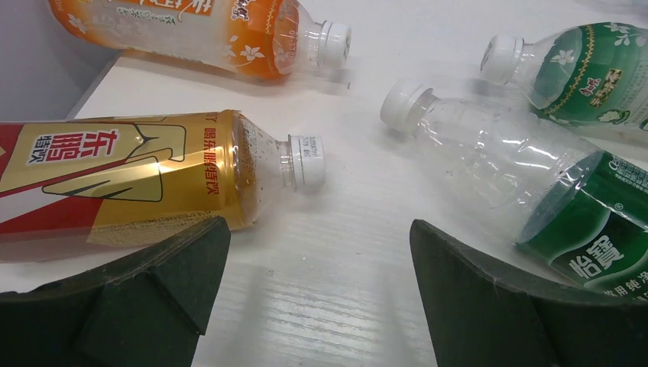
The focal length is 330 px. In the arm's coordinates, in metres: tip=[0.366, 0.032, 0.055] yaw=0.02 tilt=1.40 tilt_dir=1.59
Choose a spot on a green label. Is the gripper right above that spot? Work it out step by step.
Green label: at (592, 225)
Spot straight below the gripper: (321, 258)
Error right in the image ≈ 0.124 m
Error up in the image ≈ 0.000 m
Image right, in the arm's axes = (cos(yaw), sin(yaw)) = (cos(0.02), sin(0.02)) = (1.000, 0.020)
Image up, in the arm's axes = (-sin(yaw), cos(yaw)) = (-0.020, 1.000)
Move = error right · image right + error up · image up = 0.124 · (1.000, 0.020) + 0.000 · (-0.020, 1.000) = (0.124, 0.002) m
Goal = tip + move = (0.366, 0.032) + (0.124, 0.002) = (0.490, 0.034) m
Length of the move = √(0.124² + 0.002²) = 0.124 m
Lined up (within 0.02 m)? 0.124 ≥ 0.02, so no
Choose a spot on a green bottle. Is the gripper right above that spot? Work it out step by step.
Green bottle: at (588, 69)
Spot straight below the gripper: (321, 258)
Error right in the image ≈ 0.158 m
Error up in the image ≈ 0.099 m
Image right, in the arm's axes = (cos(yaw), sin(yaw)) = (cos(0.02), sin(0.02)) = (1.000, 0.020)
Image up, in the arm's axes = (-sin(yaw), cos(yaw)) = (-0.020, 1.000)
Move = error right · image right + error up · image up = 0.158 · (1.000, 0.020) + 0.099 · (-0.020, 1.000) = (0.156, 0.102) m
Goal = tip + move = (0.366, 0.032) + (0.156, 0.102) = (0.522, 0.134) m
Length of the move = √(0.156² + 0.102²) = 0.186 m
Lined up (within 0.02 m)? 0.186 ≥ 0.02, so no
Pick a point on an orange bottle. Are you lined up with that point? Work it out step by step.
Orange bottle: at (206, 26)
Spot straight below the gripper: (321, 258)
Error right in the image ≈ -0.077 m
Error up in the image ≈ 0.140 m
Image right, in the arm's axes = (cos(yaw), sin(yaw)) = (cos(0.02), sin(0.02)) = (1.000, 0.020)
Image up, in the arm's axes = (-sin(yaw), cos(yaw)) = (-0.020, 1.000)
Move = error right · image right + error up · image up = -0.077 · (1.000, 0.020) + 0.140 · (-0.020, 1.000) = (-0.080, 0.138) m
Goal = tip + move = (0.366, 0.032) + (-0.080, 0.138) = (0.286, 0.170) m
Length of the move = √((-0.080)² + 0.138²) = 0.160 m
Lined up (within 0.02 m)? 0.160 ≥ 0.02, so no
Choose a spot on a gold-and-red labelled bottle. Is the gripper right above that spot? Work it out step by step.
Gold-and-red labelled bottle: at (138, 172)
Spot straight below the gripper: (321, 258)
Error right in the image ≈ -0.082 m
Error up in the image ≈ 0.020 m
Image right, in the arm's axes = (cos(yaw), sin(yaw)) = (cos(0.02), sin(0.02)) = (1.000, 0.020)
Image up, in the arm's axes = (-sin(yaw), cos(yaw)) = (-0.020, 1.000)
Move = error right · image right + error up · image up = -0.082 · (1.000, 0.020) + 0.020 · (-0.020, 1.000) = (-0.082, 0.018) m
Goal = tip + move = (0.366, 0.032) + (-0.082, 0.018) = (0.284, 0.050) m
Length of the move = √((-0.082)² + 0.018²) = 0.084 m
Lined up (within 0.02 m)? 0.084 ≥ 0.02, so no
